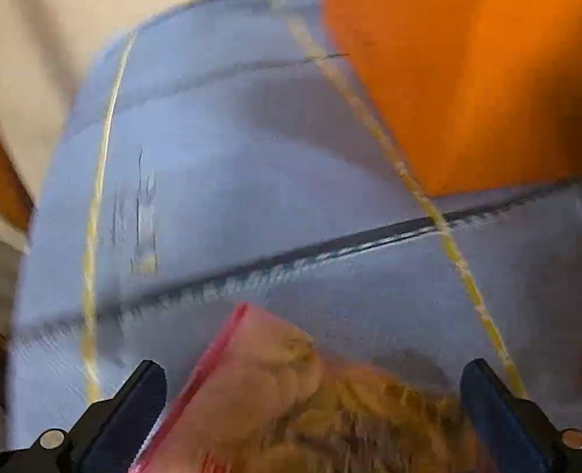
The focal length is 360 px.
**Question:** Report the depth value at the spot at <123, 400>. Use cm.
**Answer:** 8.5 cm

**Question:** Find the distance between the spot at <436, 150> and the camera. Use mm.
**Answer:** 166 mm

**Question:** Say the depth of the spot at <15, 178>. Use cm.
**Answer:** 24.4 cm

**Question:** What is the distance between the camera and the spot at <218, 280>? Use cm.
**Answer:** 17.4 cm

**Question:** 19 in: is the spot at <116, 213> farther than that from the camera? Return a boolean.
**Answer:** false

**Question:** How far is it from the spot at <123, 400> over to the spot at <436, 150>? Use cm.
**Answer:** 17.1 cm

